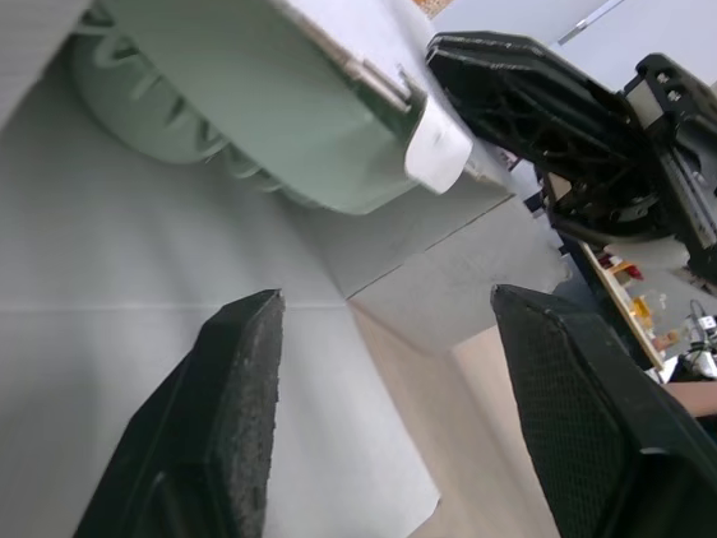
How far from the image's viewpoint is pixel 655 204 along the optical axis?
164 millimetres

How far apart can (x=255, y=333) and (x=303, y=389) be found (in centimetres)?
8.0

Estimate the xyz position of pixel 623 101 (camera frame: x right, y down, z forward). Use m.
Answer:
(0.087, -0.055, 0.163)

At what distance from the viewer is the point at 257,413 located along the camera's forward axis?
7.9 cm

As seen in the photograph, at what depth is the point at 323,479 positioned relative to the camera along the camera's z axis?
140 millimetres

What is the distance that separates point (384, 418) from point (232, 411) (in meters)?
0.128

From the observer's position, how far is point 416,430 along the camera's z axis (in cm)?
20.0

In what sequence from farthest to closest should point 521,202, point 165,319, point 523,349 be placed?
point 521,202 > point 165,319 > point 523,349

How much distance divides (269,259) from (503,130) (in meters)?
0.091

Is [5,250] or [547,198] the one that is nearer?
[5,250]

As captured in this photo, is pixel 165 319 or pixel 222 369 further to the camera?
pixel 165 319

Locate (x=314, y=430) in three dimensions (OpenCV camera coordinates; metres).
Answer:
(-0.013, 0.048, 0.148)

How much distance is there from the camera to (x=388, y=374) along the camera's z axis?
0.207 meters

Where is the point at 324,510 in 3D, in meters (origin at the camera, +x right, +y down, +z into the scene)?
(-0.009, 0.065, 0.134)

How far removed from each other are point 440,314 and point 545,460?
15.7 cm

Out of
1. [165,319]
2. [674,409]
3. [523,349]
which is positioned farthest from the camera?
[165,319]

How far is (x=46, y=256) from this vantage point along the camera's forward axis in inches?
4.27

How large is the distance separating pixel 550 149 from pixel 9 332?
157 mm

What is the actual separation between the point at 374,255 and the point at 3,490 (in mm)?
152

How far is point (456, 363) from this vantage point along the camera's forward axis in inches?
10.96

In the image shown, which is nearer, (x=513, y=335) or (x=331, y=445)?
(x=513, y=335)

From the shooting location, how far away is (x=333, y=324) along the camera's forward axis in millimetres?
194

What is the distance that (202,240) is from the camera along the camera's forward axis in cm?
15.3
